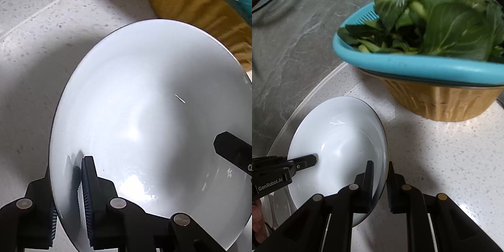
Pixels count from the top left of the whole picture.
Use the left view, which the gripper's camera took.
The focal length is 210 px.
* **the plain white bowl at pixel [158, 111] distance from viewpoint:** 6.8 in
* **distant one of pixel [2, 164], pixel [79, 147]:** pixel [2, 164]
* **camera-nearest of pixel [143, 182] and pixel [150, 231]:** pixel [150, 231]
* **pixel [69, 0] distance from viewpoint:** 8.7 in
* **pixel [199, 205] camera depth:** 6.7 in
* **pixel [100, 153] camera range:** 5.8 in
